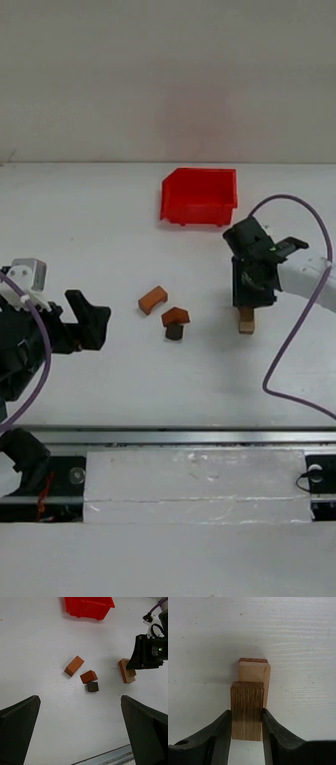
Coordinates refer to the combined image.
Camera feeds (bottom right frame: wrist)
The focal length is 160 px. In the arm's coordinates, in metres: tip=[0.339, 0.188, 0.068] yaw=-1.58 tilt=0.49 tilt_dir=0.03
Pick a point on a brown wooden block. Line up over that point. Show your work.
Brown wooden block: at (247, 710)
Spot straight below the gripper: (247, 711)
Error right in the picture ≈ 0.001 m
Error up in the picture ≈ 0.005 m
Picture right, in the arm's axes = (cos(yaw), sin(yaw)) = (cos(-1.58), sin(-1.58)) = (-0.009, -1.000)
Picture up, in the arm's axes = (-sin(yaw), cos(yaw)) = (1.000, -0.009)
Move = error right × picture right + error up × picture up = 0.001 × (-0.009, -1.000) + 0.005 × (1.000, -0.009) = (0.005, -0.001) m
New position = tip + move = (0.339, 0.188) + (0.005, -0.001) = (0.344, 0.187) m
Distance to move = √(0.005² + (-0.001)²) = 0.005 m
Lined up to begin with (within 0.02 m)? 0.005 < 0.02, so yes
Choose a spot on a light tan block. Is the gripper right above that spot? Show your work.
Light tan block: at (258, 673)
Spot straight below the gripper: (247, 711)
Error right in the picture ≈ 0.010 m
Error up in the picture ≈ 0.035 m
Picture right, in the arm's axes = (cos(yaw), sin(yaw)) = (cos(-1.58), sin(-1.58)) = (-0.009, -1.000)
Picture up, in the arm's axes = (-sin(yaw), cos(yaw)) = (1.000, -0.009)
Move = error right × picture right + error up × picture up = 0.010 × (-0.009, -1.000) + 0.035 × (1.000, -0.009) = (0.035, -0.010) m
New position = tip + move = (0.339, 0.188) + (0.035, -0.010) = (0.374, 0.178) m
Distance to move = √(0.035² + (-0.010)²) = 0.036 m
Lined up (within 0.02 m)? 0.036 ≥ 0.02, so no
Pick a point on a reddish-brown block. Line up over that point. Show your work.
Reddish-brown block: at (253, 660)
Spot straight below the gripper: (247, 711)
Error right in the picture ≈ 0.006 m
Error up in the picture ≈ 0.044 m
Picture right, in the arm's axes = (cos(yaw), sin(yaw)) = (cos(-1.58), sin(-1.58)) = (-0.009, -1.000)
Picture up, in the arm's axes = (-sin(yaw), cos(yaw)) = (1.000, -0.009)
Move = error right × picture right + error up × picture up = 0.006 × (-0.009, -1.000) + 0.044 × (1.000, -0.009) = (0.044, -0.006) m
New position = tip + move = (0.339, 0.188) + (0.044, -0.006) = (0.383, 0.182) m
Distance to move = √(0.044² + (-0.006)²) = 0.044 m
Lined up to begin with (within 0.02 m)? 0.044 ≥ 0.02, so no
